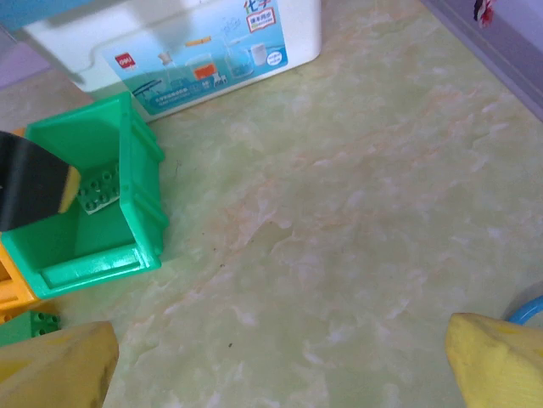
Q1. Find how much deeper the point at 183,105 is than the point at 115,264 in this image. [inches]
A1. 4.6 inches

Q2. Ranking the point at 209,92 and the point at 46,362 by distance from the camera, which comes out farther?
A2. the point at 209,92

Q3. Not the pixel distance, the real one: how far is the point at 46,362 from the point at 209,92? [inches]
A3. 14.9 inches

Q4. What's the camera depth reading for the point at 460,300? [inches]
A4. 10.2 inches

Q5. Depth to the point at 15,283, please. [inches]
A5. 11.7 inches

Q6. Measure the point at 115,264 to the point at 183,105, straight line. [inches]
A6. 8.5 inches

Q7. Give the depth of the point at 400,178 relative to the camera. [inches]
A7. 12.5 inches

